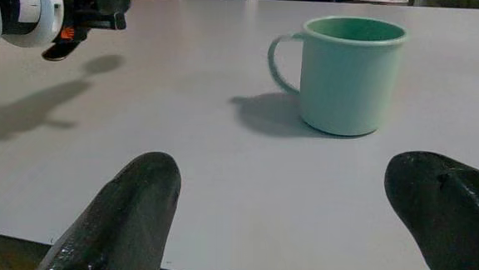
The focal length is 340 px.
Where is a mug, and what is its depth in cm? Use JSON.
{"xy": [350, 72], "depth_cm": 24.6}
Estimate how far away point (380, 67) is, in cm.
24.7
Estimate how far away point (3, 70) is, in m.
0.404
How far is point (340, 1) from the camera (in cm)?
76.6
